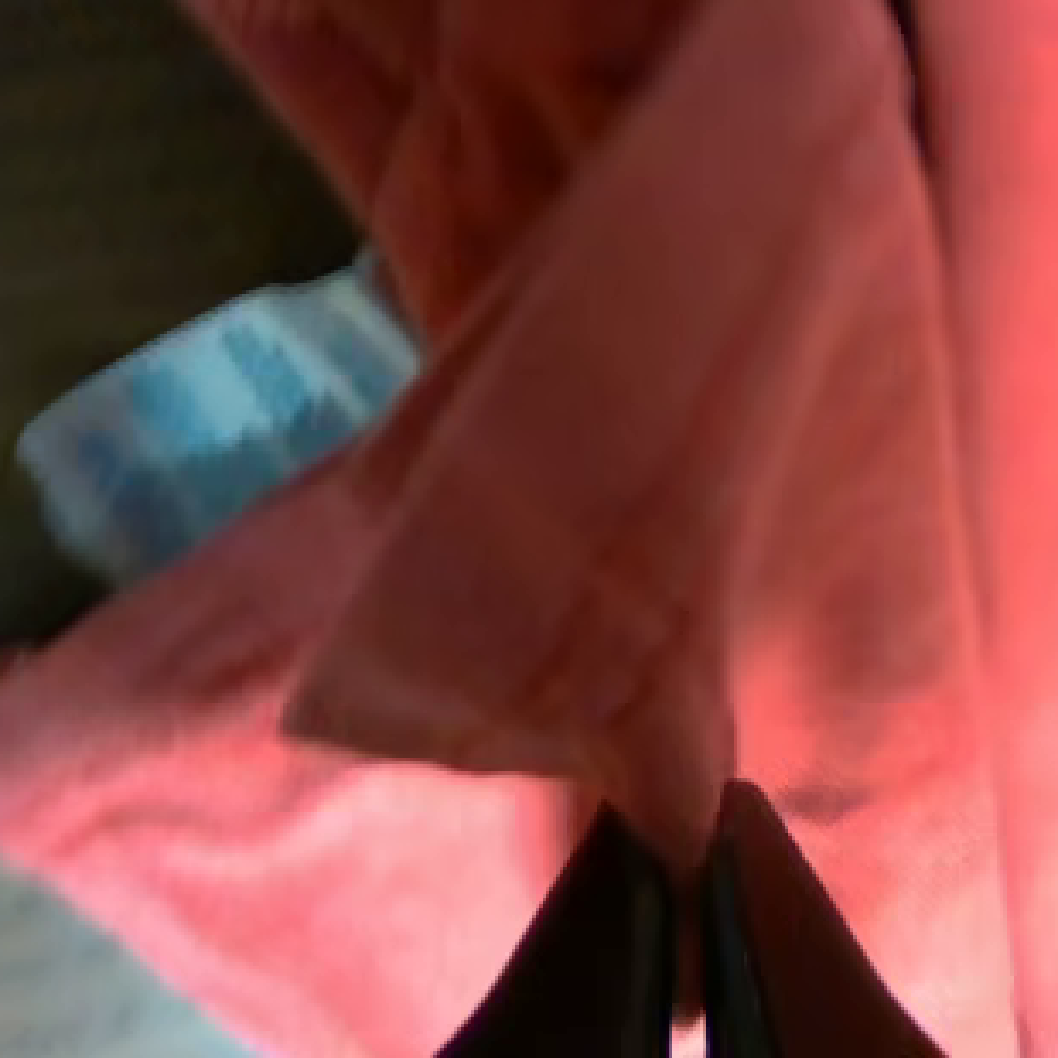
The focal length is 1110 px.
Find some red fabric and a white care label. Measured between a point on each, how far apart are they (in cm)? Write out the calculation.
Red fabric: at (728, 459), depth ≈ 9.5 cm
White care label: at (237, 397), depth ≈ 9.6 cm
Difference across the image ≈ 4.3 cm
Depth difference = 9.6 − 9.5 = 0.1 cm
Distance = √(difference across the image² + depth difference²) = √(4.3² + 0.1²) = 4.3 cm
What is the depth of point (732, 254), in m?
0.091
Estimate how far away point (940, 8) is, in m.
0.094
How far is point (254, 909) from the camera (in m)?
0.105
